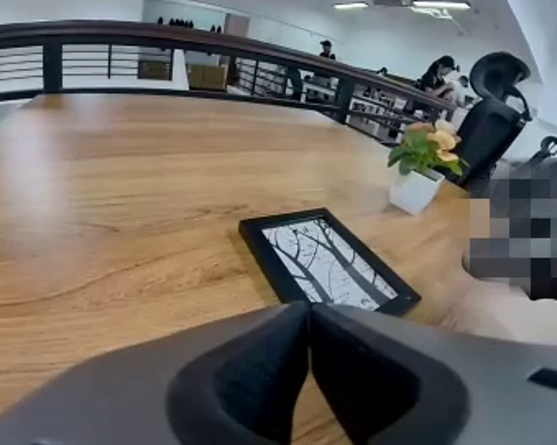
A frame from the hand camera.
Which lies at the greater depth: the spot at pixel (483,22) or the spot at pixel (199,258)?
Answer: spot at pixel (483,22)
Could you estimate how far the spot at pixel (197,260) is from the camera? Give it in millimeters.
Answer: 215
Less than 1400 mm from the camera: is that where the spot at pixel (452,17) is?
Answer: No
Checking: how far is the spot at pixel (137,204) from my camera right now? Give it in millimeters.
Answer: 255
